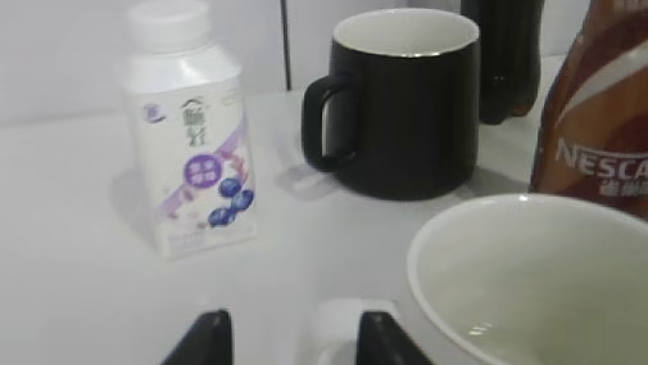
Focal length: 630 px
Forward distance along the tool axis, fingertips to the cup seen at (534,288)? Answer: 87 mm
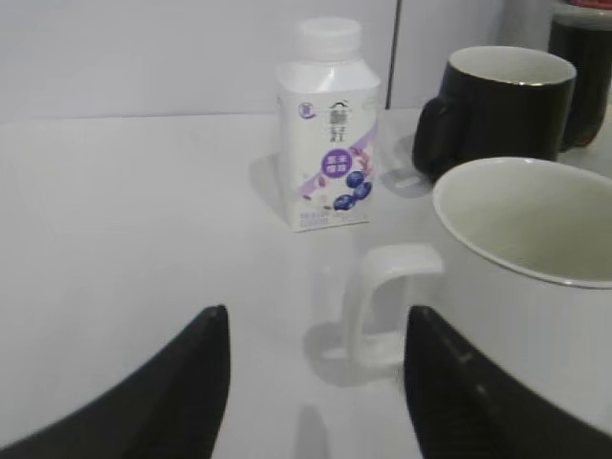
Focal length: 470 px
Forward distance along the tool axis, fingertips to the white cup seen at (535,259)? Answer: 91 mm
